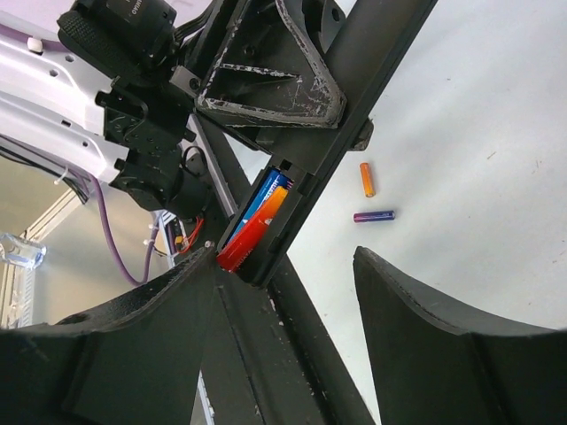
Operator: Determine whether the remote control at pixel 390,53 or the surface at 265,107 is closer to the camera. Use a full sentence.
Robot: Measured from the camera, the closer of the remote control at pixel 390,53 and the surface at 265,107 is the remote control at pixel 390,53.
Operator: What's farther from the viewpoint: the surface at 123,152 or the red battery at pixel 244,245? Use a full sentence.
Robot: Of the surface at 123,152 and the red battery at pixel 244,245, the camera is farther from the surface at 123,152.
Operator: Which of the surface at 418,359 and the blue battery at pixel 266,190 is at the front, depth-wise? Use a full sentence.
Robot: Weighing the surface at 418,359 against the blue battery at pixel 266,190 for camera distance, the nearer is the surface at 418,359.
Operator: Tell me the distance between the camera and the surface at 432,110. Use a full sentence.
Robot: The camera is separated from the surface at 432,110 by 0.394 m.
